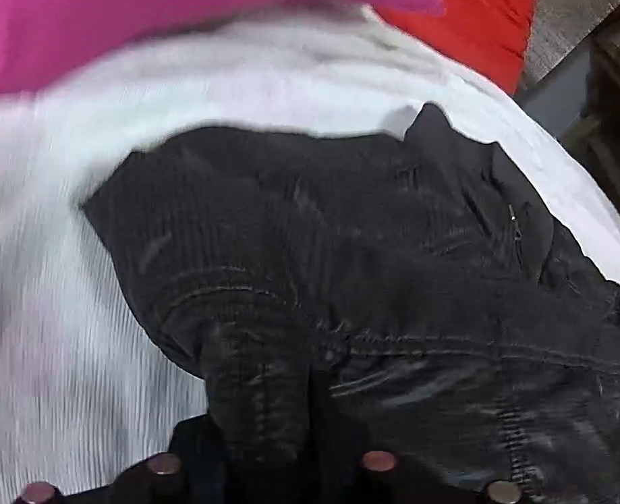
Prompt: I'd like to know which is nearer the camera: the point at (193, 42) or the point at (459, 289). Use a full sentence.
Response: In the comparison between the point at (193, 42) and the point at (459, 289), the closer to the camera is the point at (459, 289).

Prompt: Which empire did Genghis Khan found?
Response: The Mongol Empire

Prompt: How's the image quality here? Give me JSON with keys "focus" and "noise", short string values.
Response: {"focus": "soft, some blur", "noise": "grainy, with visible compression"}

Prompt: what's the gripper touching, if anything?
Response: Looks like the dark garment, at the bottom of the frame

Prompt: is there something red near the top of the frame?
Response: Yes, near the top right

Prompt: Let me know the depth of the point at (521, 337). Give it in cm. Use a full sentence.
Response: In this image, the depth of the point at (521, 337) is roughly 20.7cm.

Prompt: Checking: how far is the large black jacket at (365, 246) from the point at (105, 125) in cm? Use a full sentence.
Response: Taking depth into account, the large black jacket at (365, 246) and the point at (105, 125) are 13.8cm apart.

